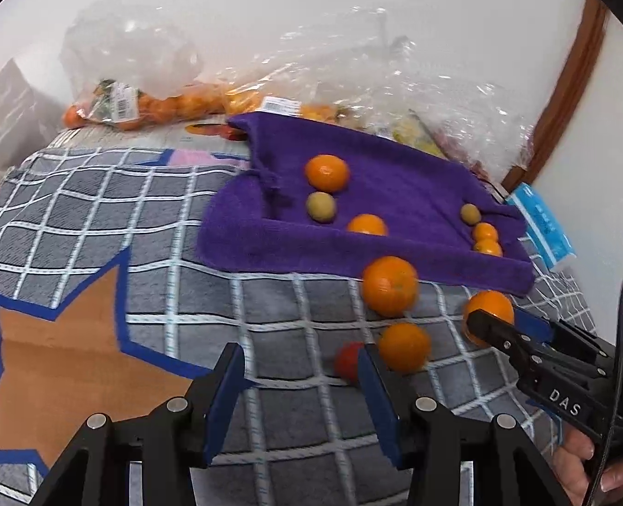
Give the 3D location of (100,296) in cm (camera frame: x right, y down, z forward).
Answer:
(-12.8, 2.4, 13.6)

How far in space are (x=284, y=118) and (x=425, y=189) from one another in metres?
0.206

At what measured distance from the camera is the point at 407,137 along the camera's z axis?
1.310 feet

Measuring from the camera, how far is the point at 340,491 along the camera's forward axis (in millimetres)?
100

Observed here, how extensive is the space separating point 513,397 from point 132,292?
0.296 m

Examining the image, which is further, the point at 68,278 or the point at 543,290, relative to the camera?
the point at 543,290

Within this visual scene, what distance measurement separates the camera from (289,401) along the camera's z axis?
0.433 feet

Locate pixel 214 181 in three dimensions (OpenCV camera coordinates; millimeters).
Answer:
(-85, -64, 236)

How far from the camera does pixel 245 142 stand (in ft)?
1.038

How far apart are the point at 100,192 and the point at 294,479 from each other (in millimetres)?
256

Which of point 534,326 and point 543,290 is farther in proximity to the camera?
point 543,290

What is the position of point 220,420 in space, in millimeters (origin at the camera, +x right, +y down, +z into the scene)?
(-27, 50, 72)

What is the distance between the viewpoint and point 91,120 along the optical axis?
0.246 meters

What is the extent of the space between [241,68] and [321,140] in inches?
7.01

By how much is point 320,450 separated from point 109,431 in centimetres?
10.0

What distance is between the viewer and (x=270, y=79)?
1.148 feet

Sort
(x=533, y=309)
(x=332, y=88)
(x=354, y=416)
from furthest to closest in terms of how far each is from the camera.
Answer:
1. (x=332, y=88)
2. (x=533, y=309)
3. (x=354, y=416)

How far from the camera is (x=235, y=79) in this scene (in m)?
0.351

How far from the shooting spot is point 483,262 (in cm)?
23.6

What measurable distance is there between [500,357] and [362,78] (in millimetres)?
411

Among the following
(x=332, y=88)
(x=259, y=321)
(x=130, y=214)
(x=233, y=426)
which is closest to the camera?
(x=233, y=426)

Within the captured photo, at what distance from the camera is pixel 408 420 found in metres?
0.067

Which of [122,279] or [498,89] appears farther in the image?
[498,89]
